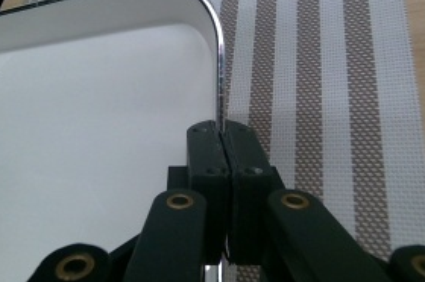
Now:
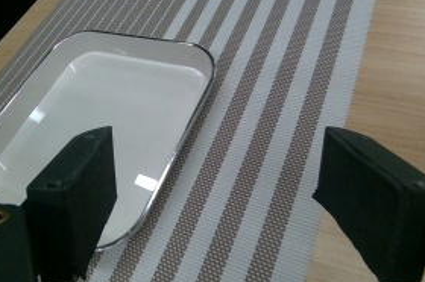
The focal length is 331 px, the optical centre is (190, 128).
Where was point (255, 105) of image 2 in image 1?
[285, 55]
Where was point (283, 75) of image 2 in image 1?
[305, 9]
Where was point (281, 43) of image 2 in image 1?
out of view
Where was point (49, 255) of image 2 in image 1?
on the gripper
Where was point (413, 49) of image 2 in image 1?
out of view
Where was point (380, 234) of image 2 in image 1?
on the gripper
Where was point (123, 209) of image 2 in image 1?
hidden
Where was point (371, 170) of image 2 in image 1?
on the gripper
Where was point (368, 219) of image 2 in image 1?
on the gripper
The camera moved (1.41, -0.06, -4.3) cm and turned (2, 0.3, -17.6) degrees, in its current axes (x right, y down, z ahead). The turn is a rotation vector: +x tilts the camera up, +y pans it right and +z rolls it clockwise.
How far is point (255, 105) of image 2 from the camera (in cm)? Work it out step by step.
Match in image 1: (285, 55)
Lens distortion: small
With the camera's turn undone = (285, 55) rotated by (-2, -0.3, 17.6) degrees = (298, 99)
Disparity in x = 298 − 255 = 43 px
Pixels from centre = 298 − 190 = 108 px
Depth = (focal length × move right − pixels from centre × move ahead) ÷ disparity = (331 × 1.41 − 108 × (-4.3)) ÷ 43 = (466.71 − (-464.4)) ÷ 43 = 931.11 ÷ 43 = 21.7 cm
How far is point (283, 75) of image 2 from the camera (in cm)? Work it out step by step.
Match in image 1: (305, 9)
Lens distortion: small
With the camera's turn undone = (305, 9) rotated by (-2, -0.3, 17.6) degrees = (330, 61)
Disparity in x = 330 − 283 = 47 px
Pixels from centre = 330 − 190 = 140 px
Depth = (focal length × move right − pixels from centre × move ahead) ÷ disparity = (331 × 1.41 − 140 × (-4.3)) ÷ 47 = (466.71 − (-602)) ÷ 47 = 1068.71 ÷ 47 = 22.7 cm
